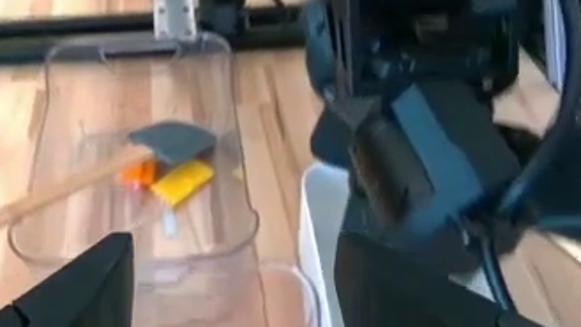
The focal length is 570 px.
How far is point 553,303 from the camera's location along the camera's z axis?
0.49m

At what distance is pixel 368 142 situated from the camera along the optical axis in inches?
10.39

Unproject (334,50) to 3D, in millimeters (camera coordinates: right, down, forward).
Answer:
(19, -53, 274)

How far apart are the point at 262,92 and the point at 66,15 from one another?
291mm

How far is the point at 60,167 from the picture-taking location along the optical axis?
21.16 inches

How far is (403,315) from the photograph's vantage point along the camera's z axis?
8.5cm

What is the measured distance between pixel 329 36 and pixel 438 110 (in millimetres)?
63

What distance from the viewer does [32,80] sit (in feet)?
2.04

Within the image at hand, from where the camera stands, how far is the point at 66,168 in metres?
0.54

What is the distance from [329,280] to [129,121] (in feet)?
0.88

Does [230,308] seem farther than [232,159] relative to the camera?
No

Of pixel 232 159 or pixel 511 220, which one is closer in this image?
pixel 511 220

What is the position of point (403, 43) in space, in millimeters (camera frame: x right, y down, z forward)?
(46, -51, 255)

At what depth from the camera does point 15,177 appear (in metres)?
0.52

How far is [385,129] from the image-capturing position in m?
0.26

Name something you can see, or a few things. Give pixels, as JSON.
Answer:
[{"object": "clear bin", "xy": [128, 179]}]

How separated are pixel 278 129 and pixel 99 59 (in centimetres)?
23.8

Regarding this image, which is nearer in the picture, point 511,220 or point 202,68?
point 511,220
